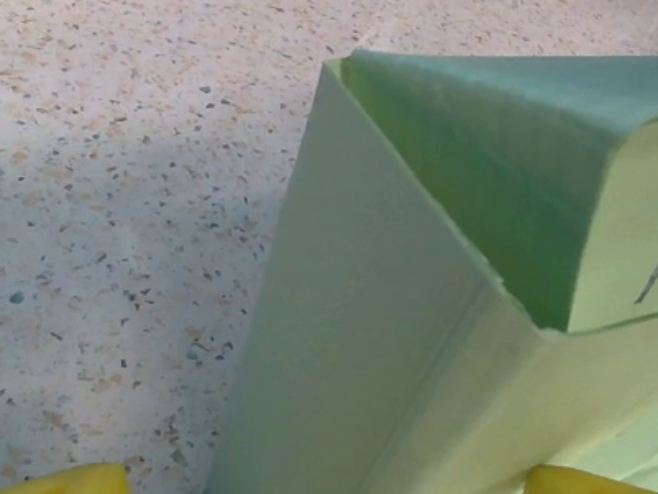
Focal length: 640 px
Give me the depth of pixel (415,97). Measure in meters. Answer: 0.073 m
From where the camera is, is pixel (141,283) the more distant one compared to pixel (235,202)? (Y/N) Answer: N
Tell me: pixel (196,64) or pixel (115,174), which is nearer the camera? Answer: Pixel (115,174)
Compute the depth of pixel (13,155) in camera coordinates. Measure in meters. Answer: 0.185 m
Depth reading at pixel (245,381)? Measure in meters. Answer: 0.111 m
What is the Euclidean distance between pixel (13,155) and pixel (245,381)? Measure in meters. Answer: 0.119 m
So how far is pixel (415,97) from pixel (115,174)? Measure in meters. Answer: 0.141 m
